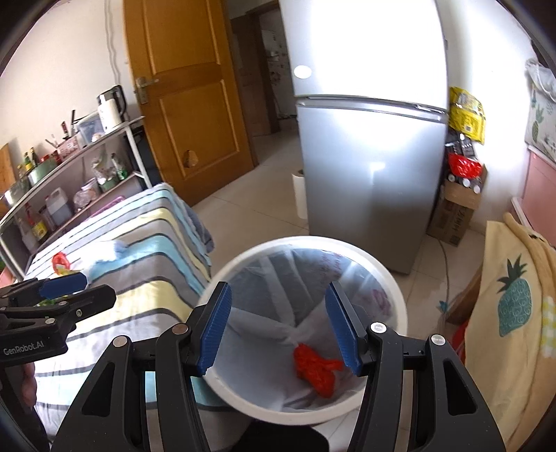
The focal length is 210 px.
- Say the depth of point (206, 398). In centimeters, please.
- Approximately 15.2 centimeters
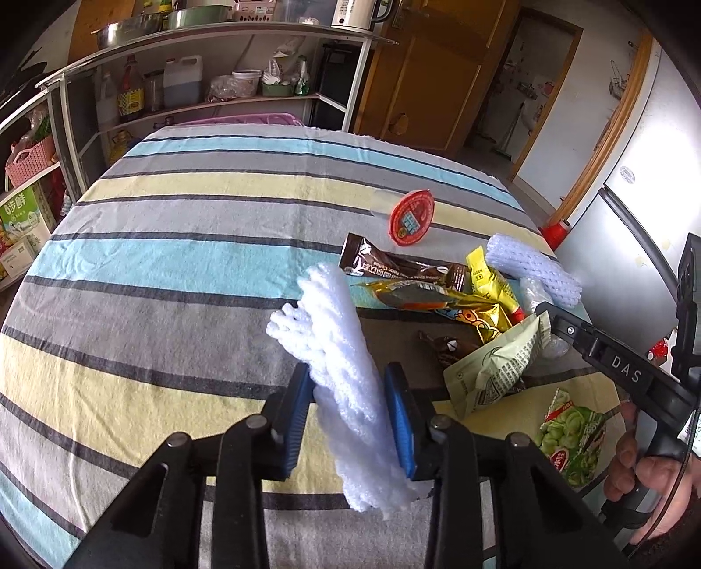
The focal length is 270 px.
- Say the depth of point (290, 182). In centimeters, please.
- Approximately 22.5 centimeters
